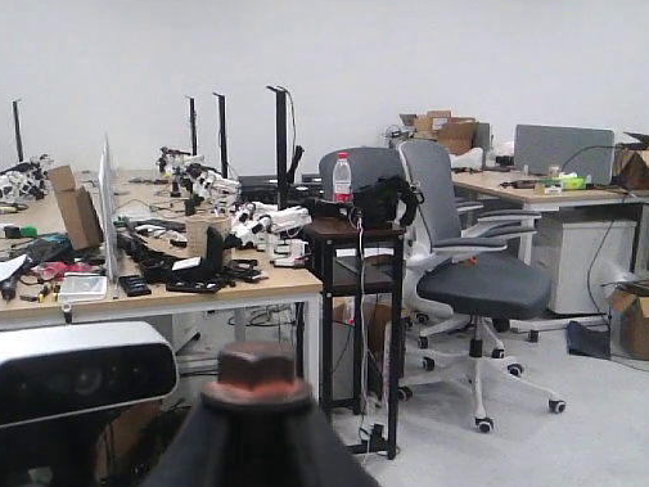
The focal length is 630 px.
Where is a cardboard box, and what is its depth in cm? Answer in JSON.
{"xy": [640, 167], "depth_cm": 303.8}
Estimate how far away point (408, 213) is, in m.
2.04
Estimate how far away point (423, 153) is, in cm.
257.1
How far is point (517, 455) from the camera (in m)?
2.16
